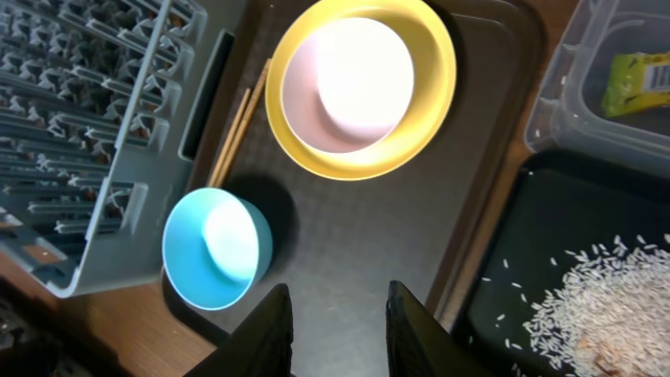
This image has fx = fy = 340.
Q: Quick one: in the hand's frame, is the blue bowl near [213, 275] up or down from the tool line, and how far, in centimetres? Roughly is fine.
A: Down by 18 cm.
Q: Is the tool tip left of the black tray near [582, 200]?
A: Yes.
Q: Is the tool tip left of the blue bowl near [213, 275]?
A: No.
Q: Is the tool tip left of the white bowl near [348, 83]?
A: Yes.
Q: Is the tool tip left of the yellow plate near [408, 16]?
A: Yes.
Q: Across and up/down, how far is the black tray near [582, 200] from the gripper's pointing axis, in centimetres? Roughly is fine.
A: Right by 20 cm, down by 5 cm.
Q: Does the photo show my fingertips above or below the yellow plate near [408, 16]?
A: Below.
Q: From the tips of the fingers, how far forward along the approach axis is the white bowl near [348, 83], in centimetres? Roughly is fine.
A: 27 cm.
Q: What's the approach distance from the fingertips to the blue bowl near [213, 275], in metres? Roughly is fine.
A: 0.23 m.
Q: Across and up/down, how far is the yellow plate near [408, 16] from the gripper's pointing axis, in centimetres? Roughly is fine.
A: Right by 7 cm, up by 8 cm.
